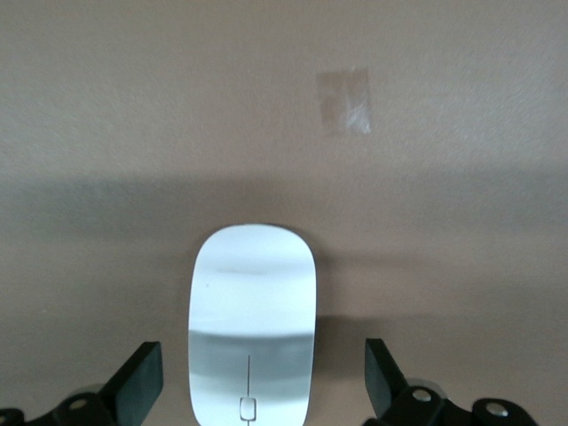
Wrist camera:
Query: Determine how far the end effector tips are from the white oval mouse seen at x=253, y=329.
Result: The gap is 1.1 centimeters.
